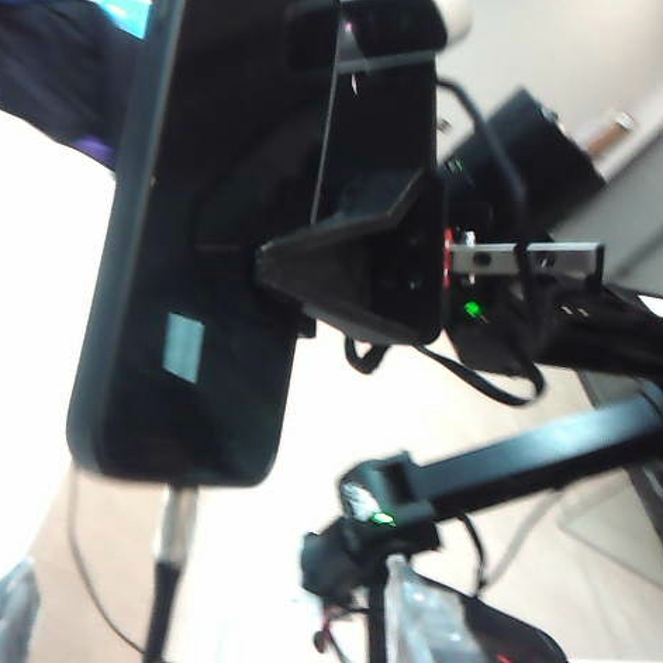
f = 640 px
The charging port at [180, 483] is located seven centimetres from the end effector's fingertips.
The lateral move that lines the hand up with the phone at [192, 199] is one centimetre left.
The along-axis distance from the fingertips to the phone at [192, 199] works out to nine centimetres.
